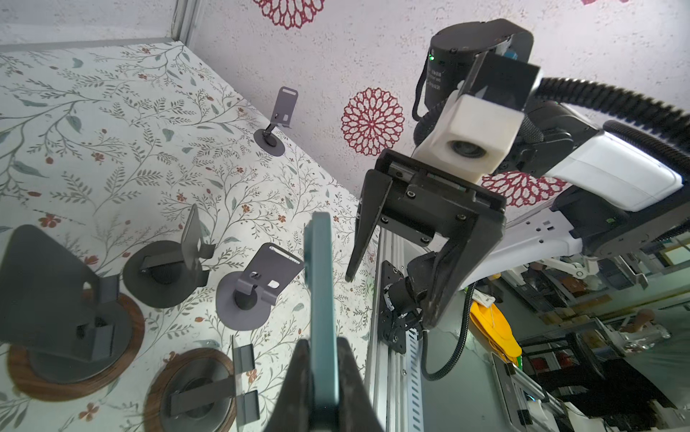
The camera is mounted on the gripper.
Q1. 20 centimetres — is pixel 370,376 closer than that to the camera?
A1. Nope.

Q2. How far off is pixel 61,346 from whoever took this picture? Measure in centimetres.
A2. 16.6 centimetres.

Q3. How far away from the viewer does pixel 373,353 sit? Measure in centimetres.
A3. 44.7 centimetres.

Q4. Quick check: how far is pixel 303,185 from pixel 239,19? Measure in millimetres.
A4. Best guess: 427 millimetres.

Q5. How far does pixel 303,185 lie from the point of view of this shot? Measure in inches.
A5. Roughly 23.6 inches.

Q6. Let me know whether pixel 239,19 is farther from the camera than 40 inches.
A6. Nope.

